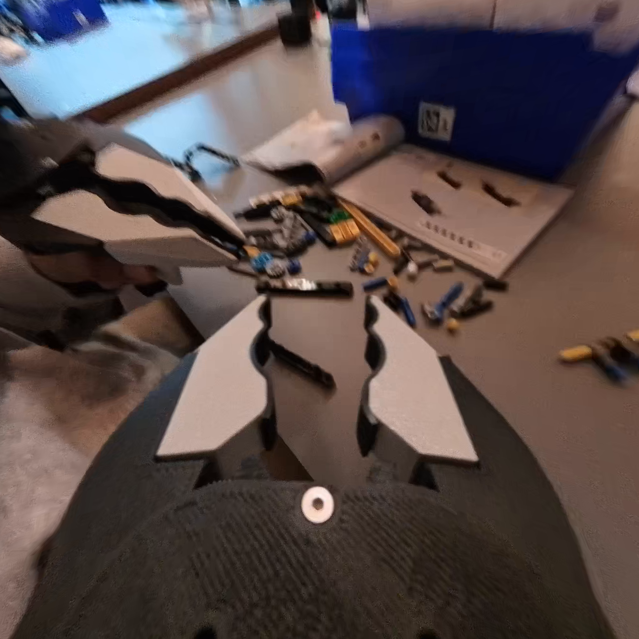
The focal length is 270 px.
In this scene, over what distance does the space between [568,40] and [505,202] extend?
0.344 feet

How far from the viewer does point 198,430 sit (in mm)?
67

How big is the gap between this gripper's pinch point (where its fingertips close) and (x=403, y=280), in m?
0.10

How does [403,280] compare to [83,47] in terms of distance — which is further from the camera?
[83,47]

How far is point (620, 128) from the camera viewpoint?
0.918 ft

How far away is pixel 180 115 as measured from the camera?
52.0cm

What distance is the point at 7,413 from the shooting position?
0.460 feet

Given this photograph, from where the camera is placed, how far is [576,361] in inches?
6.62

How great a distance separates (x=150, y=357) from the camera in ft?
0.72

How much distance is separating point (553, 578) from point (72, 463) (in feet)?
0.62

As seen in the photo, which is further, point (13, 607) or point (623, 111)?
point (623, 111)

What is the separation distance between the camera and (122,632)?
3.7cm

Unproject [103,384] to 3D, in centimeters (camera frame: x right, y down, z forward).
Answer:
(-14.4, 4.3, 17.8)

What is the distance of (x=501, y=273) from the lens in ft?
0.69

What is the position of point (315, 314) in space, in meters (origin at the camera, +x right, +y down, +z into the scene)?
(-0.004, -0.004, 0.221)

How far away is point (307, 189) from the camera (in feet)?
0.99

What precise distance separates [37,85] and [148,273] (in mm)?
1071

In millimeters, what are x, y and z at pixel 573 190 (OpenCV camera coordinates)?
(233, -118, 245)

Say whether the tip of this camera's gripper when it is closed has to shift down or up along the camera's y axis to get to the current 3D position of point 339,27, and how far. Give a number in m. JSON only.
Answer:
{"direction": "up", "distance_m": 0.301}

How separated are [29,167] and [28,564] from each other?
7.32 inches

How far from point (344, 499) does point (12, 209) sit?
0.20 metres

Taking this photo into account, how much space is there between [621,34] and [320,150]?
0.764 feet

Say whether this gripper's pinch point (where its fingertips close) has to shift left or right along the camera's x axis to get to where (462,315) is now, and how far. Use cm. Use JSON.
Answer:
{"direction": "right", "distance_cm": 10.5}

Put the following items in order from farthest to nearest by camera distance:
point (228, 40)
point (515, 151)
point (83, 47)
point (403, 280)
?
point (83, 47) → point (228, 40) → point (515, 151) → point (403, 280)

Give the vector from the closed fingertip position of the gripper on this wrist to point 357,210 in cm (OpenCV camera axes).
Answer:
(3.9, -9.5, 11.8)

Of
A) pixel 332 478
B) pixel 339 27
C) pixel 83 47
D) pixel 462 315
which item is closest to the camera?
pixel 332 478

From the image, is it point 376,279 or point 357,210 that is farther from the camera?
point 357,210
